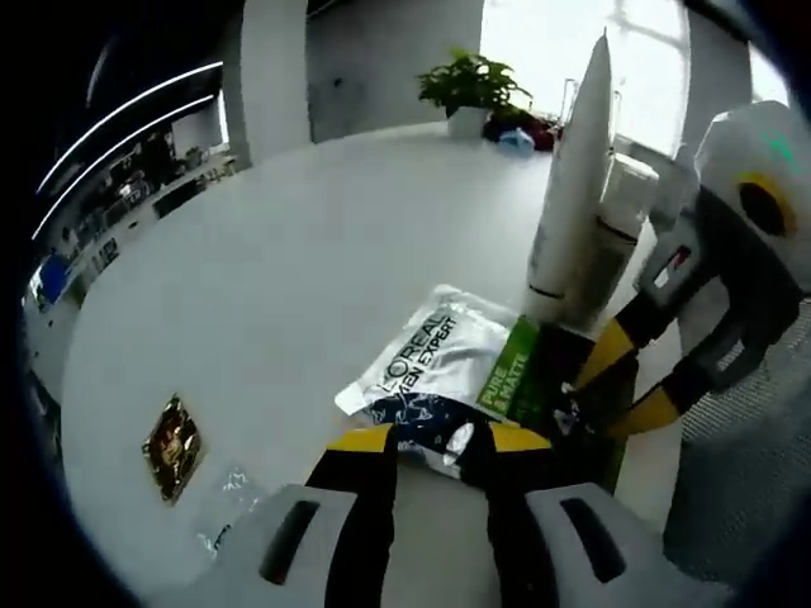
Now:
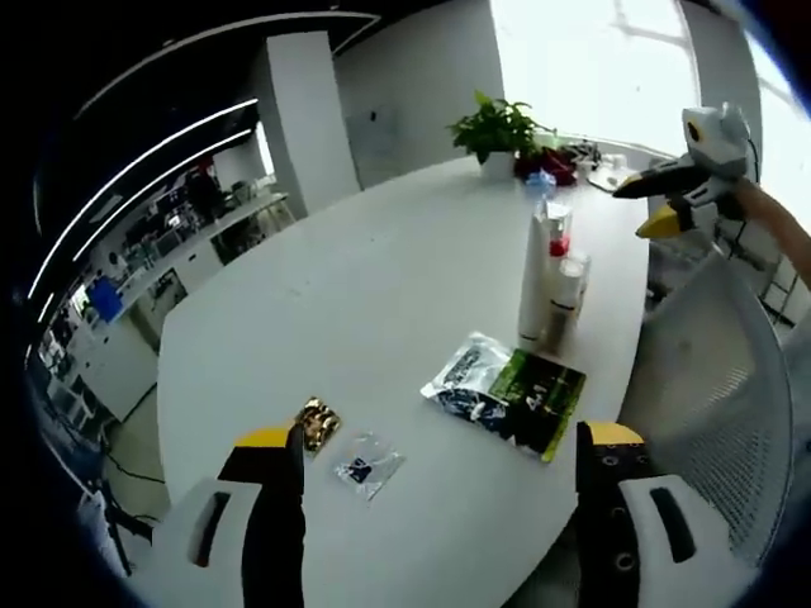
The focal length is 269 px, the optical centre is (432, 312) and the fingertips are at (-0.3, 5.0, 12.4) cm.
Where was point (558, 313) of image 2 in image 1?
[608, 249]
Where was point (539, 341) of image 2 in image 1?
[564, 302]
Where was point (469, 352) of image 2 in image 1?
[433, 320]
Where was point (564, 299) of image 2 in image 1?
[623, 223]
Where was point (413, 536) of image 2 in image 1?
out of view
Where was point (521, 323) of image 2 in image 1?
[534, 270]
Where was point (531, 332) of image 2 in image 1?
[553, 284]
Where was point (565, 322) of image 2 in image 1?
[618, 270]
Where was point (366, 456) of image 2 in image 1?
[233, 521]
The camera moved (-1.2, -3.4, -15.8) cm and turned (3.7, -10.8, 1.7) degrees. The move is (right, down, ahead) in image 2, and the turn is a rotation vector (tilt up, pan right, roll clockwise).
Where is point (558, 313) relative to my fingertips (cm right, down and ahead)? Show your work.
Same point in image 1: (608, 249)
Lens distortion: too large to triangulate
Estimated depth ~ 26.4 cm
Right of the camera ~ 13.3 cm
Down from the camera ~ 0.1 cm
Offset = (right, down, depth) - fingertips = (13.3, 0.1, 26.4) - (-0.3, 5.0, 12.4) = (13.6, -4.9, 14.0) cm
Would closing now pinch that exact spot? no
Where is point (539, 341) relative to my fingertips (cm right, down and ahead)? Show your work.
Same point in image 1: (564, 302)
Lens distortion: small
Without the rotation = (564, 302) rotated by (-3.7, 10.8, -1.7) degrees = (634, 314)
Parallax in x = 634 - 539 = 95 px
Pixels from centre = 634 - 432 = 202 px
Depth = (focal length * move right - pixels from centre * move ahead) / parallax = (269 * (-1.2) - 202 * (-15.8)) / 95 = (-322.8 - (-3191.6)) / 95 = 2868.8 / 95 = 30.2 cm
Right of the camera ~ 12.7 cm
Down from the camera ~ 3.5 cm
Offset = (right, down, depth) - fingertips = (12.7, 3.5, 30.2) - (-0.3, 5.0, 12.4) = (13.0, -1.5, 17.8) cm
Would closing now pinch that exact spot? no
